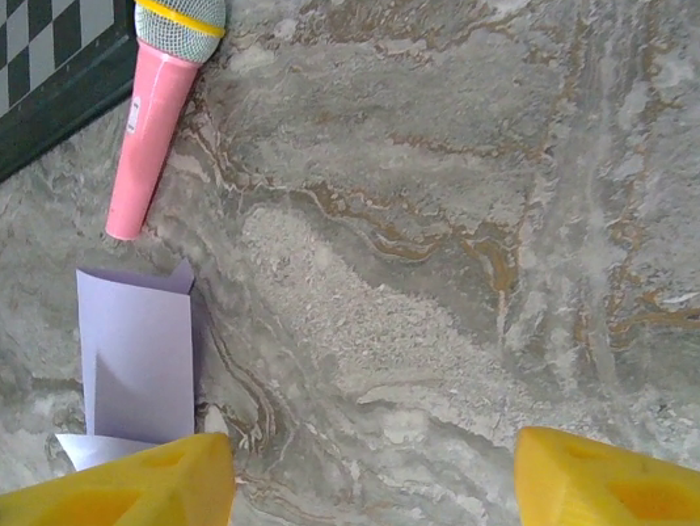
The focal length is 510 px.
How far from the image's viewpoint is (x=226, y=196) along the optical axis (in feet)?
1.036

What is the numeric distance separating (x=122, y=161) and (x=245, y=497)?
222mm

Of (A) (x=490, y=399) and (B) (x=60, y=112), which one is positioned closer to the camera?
(A) (x=490, y=399)

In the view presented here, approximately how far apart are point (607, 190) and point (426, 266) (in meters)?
0.081

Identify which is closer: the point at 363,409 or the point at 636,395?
the point at 636,395

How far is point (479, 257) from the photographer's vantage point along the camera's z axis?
21.5 cm

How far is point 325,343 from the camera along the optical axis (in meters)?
0.263

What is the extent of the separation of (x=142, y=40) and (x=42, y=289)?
0.875 feet

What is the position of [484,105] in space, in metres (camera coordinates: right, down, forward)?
(0.058, -0.067, 0.217)

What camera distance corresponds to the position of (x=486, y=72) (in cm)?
21.7

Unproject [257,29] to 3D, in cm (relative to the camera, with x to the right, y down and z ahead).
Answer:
(-5.5, -14.0, 30.7)

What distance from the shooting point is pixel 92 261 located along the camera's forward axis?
0.410 meters

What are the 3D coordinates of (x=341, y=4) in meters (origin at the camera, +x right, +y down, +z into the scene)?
(-0.004, -0.136, 0.269)

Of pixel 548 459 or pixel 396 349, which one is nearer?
pixel 548 459

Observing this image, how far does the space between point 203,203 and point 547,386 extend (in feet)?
0.760

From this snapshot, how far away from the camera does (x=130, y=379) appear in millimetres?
333

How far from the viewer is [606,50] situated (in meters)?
0.189

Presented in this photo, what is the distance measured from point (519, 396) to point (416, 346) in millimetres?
50

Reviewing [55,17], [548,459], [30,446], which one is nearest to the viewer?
[548,459]

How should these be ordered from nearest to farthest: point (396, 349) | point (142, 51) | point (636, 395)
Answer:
1. point (636, 395)
2. point (396, 349)
3. point (142, 51)

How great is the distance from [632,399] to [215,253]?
238 mm

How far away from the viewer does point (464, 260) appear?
0.718 ft

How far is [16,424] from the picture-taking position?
47.6 centimetres
